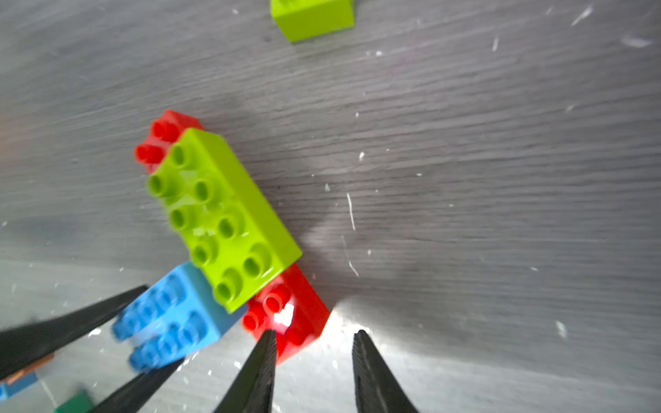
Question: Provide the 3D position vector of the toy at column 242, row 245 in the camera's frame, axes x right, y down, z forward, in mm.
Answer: [-30, 14, 92]

